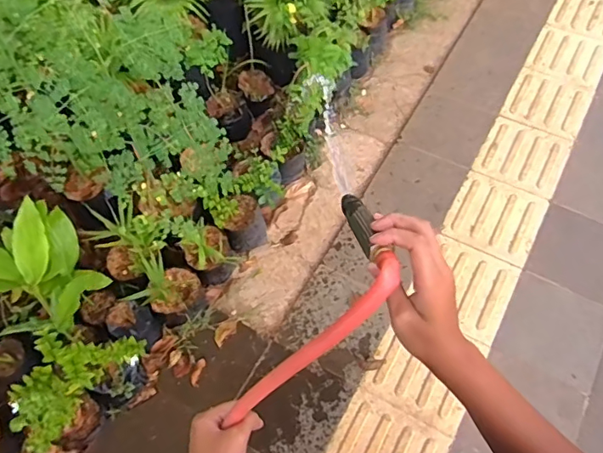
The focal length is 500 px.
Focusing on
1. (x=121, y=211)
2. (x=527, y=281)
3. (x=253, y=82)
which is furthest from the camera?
(x=253, y=82)

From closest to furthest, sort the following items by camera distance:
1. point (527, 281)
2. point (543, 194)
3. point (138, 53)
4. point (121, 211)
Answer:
point (138, 53) < point (121, 211) < point (527, 281) < point (543, 194)

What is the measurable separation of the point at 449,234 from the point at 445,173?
0.724ft

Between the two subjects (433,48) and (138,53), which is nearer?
(138,53)

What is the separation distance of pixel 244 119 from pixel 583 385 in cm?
139.9

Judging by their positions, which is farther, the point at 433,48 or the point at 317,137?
the point at 433,48

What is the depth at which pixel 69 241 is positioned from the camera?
1.403 metres

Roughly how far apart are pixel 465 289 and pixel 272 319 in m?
0.609

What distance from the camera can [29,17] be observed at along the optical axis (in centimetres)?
122.8

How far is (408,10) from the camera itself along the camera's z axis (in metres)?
2.157

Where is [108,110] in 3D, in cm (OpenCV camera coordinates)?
(-43.0, -25.9, 113.6)

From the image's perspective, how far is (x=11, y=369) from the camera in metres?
1.398

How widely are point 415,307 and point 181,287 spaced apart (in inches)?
46.69

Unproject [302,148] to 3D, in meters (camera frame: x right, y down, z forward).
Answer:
(0.005, -0.270, 1.744)

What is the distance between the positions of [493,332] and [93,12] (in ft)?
4.551

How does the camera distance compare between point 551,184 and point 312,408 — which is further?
point 551,184

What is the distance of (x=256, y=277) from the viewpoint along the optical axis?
162.7cm

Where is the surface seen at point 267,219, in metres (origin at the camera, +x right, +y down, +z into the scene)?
(-0.118, -0.023, 1.727)

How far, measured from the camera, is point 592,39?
197.5 cm

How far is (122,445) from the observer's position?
4.556 ft

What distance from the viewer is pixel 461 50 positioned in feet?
6.606

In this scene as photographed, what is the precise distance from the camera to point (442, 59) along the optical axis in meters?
2.002

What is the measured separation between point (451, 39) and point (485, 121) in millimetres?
436
